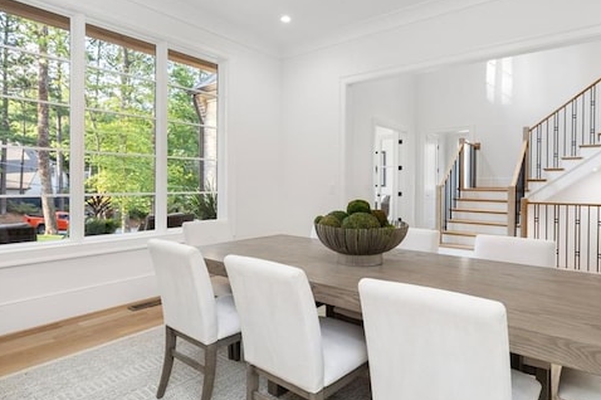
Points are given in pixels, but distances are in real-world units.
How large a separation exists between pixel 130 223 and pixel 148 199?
28cm

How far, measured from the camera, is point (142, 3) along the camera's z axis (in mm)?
3520

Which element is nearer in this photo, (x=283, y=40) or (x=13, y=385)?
(x=13, y=385)

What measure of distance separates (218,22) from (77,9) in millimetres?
1347

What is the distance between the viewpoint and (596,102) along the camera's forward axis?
596cm

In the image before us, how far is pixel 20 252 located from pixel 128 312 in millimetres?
912

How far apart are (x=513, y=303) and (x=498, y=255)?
38.1 inches

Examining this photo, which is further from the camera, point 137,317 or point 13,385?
point 137,317

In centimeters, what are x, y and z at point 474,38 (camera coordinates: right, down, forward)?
(157, -145, 325)

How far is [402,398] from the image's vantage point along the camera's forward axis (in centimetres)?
116

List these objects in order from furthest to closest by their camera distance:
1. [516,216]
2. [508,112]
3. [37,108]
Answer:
[508,112] → [516,216] → [37,108]

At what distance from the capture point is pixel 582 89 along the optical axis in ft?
20.2

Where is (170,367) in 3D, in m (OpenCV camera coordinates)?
(-0.66, 0.85, 2.00)

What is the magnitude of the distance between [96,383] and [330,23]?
3.71 metres

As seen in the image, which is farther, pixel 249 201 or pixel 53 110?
pixel 249 201

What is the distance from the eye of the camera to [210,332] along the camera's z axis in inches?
69.9

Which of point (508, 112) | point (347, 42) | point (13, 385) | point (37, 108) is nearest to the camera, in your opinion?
point (13, 385)

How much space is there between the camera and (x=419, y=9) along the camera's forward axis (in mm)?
3538

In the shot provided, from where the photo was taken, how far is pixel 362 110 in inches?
214

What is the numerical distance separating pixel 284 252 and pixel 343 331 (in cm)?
68

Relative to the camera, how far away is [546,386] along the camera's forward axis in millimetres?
1405

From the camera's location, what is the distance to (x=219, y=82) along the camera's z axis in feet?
14.3

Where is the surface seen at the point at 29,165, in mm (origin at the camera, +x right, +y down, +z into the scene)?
(-2074, -271, 3069)
